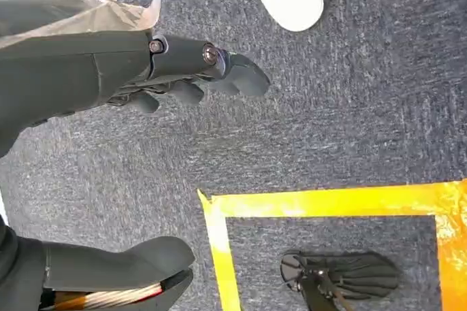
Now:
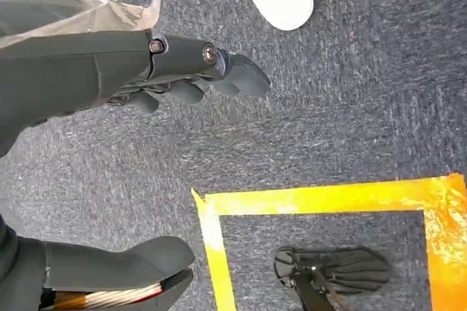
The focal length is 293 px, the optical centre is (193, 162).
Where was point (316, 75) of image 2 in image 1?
[325, 76]
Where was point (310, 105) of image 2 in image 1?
[319, 107]
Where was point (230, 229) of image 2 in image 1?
[236, 231]
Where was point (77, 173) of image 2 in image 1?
[84, 173]
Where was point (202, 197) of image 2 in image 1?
[208, 198]
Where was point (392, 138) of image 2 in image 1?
[403, 141]
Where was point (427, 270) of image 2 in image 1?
[438, 277]
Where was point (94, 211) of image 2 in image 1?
[101, 211]
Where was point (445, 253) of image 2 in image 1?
[457, 260]
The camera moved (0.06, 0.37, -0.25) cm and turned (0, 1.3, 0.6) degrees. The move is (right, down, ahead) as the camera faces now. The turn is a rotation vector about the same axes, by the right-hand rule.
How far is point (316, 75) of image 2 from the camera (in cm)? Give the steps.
In image 1: (325, 76)
Lens distortion: small
Corrected for the turn = (325, 76) rotated by (0, -1.3, -0.6) degrees = (316, 76)
Shift in y = 76 − 75 = 1 px, too small to triangulate
Depth by eye ≈ 59.1 cm
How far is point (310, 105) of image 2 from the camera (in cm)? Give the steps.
In image 1: (319, 107)
Lens distortion: small
Corrected for the turn = (319, 107) rotated by (0, -1.3, -0.6) degrees = (311, 106)
Shift in x = 311 − 310 = 1 px, too small to triangulate
Depth by eye ≈ 60.9 cm
